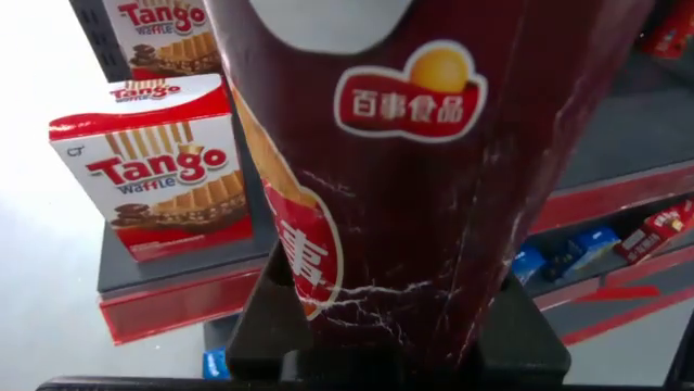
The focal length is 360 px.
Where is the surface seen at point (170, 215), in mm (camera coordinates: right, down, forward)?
(-133, 13, 269)

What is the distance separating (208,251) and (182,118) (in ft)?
0.41

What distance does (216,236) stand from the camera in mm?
301

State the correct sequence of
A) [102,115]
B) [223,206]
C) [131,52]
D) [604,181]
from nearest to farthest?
[102,115]
[223,206]
[131,52]
[604,181]

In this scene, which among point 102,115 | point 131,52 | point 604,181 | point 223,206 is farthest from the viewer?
point 604,181

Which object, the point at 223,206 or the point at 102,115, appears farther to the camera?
the point at 223,206

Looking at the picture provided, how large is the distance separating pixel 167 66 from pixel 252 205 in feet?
0.63

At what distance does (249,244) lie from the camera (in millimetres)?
311

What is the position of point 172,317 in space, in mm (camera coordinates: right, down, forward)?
(-147, 100, 300)

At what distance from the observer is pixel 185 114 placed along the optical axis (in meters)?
0.22

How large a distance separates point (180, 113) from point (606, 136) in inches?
22.18

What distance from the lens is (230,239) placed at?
0.31 meters

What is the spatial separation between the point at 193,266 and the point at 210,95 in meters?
0.14

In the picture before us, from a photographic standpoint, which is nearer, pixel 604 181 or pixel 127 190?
pixel 127 190

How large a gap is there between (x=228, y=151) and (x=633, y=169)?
0.54 meters

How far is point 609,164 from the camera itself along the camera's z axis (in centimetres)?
49.0

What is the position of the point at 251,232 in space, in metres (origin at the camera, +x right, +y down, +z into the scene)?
(-0.085, 0.030, 0.316)

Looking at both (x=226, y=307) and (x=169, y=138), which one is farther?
(x=226, y=307)

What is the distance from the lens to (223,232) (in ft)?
0.99

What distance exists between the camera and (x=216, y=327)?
2.016 ft

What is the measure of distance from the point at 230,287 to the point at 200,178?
0.340 ft

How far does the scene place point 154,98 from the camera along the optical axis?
0.737 ft

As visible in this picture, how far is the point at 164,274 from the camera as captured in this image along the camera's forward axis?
0.940 ft
